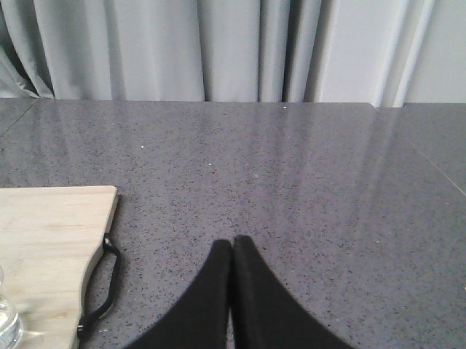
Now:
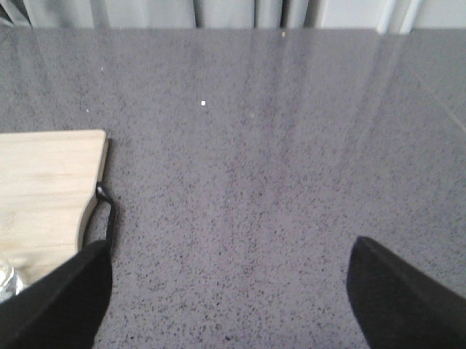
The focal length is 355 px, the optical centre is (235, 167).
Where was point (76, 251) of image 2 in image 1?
[79, 299]
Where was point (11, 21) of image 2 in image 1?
[37, 93]
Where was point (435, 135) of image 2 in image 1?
[433, 196]
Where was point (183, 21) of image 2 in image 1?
[193, 95]
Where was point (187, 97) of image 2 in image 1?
[195, 158]
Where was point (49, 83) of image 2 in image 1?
[66, 145]
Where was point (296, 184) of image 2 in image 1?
[300, 239]
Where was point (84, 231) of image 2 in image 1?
[89, 280]
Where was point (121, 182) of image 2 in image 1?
[127, 235]
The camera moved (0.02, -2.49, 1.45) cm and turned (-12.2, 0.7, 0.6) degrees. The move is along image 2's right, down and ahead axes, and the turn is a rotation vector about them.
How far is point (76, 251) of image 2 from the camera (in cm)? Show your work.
In image 1: (79, 299)
Lens distortion: small
Without the rotation = (79, 299) rotated by (12.2, -0.7, -0.6) degrees = (83, 220)
Disparity in y = 220 - 251 = -31 px
Pixels from centre = 220 - 167 = 53 px
Depth = (focal length × move down - pixels from centre × move ahead) / disparity = (355 × (-2.49) - 53 × 1.45) / (-31) = (-883.95 - 76.85) / (-31) = -960.8 / (-31) = 31.0 cm
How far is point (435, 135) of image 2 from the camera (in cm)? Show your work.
In image 1: (433, 196)
Lens distortion: small
Without the rotation = (433, 196) rotated by (12.2, -0.7, -0.6) degrees = (428, 118)
Disparity in y = 118 - 135 = -17 px
Pixels from centre = 118 - 167 = -49 px
Depth = (focal length × move down - pixels from centre × move ahead) / disparity = (355 × (-2.49) - (-49) × 1.45) / (-17) = (-883.95 - (-71.05)) / (-17) = -812.9 / (-17) = 47.8 cm
